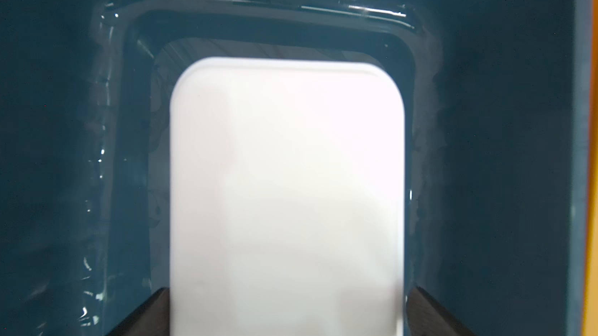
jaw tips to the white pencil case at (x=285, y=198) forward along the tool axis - 0.01m
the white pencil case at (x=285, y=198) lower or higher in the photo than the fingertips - higher
